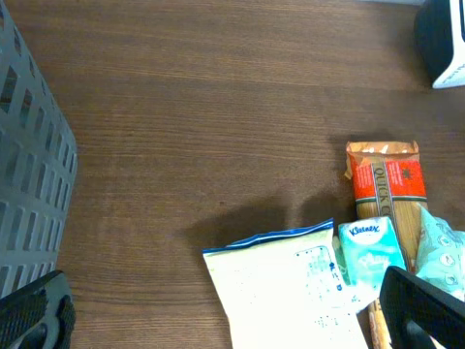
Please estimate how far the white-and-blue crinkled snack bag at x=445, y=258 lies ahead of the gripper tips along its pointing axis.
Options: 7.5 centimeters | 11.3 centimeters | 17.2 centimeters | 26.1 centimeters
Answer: 17.2 centimeters
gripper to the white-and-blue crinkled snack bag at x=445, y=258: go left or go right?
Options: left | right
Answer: right
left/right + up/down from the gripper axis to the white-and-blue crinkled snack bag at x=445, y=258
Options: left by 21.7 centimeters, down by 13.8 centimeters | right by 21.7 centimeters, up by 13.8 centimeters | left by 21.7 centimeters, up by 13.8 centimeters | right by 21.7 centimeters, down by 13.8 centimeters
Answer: right by 21.7 centimeters, down by 13.8 centimeters
